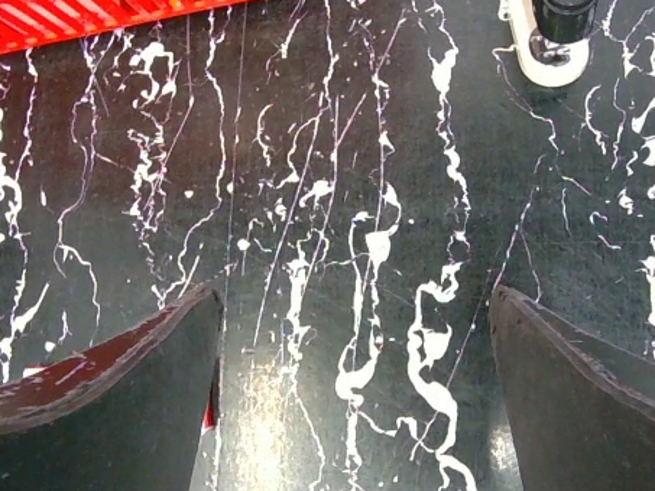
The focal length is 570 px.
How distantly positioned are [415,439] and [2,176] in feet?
1.030

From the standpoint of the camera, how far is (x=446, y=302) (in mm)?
303

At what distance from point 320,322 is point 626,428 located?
0.249 meters

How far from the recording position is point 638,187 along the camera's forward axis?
28.8cm

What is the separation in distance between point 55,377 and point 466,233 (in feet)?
0.810

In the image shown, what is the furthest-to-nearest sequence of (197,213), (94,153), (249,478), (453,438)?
(94,153), (197,213), (249,478), (453,438)

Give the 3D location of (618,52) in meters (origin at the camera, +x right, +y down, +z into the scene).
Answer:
(0.163, -0.108, 0.303)

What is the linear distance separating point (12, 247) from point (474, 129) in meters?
0.300

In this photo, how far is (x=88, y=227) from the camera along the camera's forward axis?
36.4cm

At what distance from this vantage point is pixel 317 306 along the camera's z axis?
31.9 cm

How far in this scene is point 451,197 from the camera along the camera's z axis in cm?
31.2

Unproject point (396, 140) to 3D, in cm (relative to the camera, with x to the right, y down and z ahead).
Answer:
(4.0, -6.1, 32.5)

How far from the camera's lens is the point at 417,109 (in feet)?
1.067

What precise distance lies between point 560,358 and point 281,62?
29.6 centimetres

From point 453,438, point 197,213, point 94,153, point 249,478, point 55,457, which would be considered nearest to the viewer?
point 55,457

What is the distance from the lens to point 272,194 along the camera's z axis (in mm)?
338

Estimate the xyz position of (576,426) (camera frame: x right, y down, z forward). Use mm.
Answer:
(41, 30, 91)

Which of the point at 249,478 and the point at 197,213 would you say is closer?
the point at 249,478

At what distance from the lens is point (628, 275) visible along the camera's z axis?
0.282m

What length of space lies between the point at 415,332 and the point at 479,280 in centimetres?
4.4

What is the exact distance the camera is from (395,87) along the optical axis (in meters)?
0.331

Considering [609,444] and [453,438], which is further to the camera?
[453,438]

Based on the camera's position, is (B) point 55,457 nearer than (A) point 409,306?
Yes
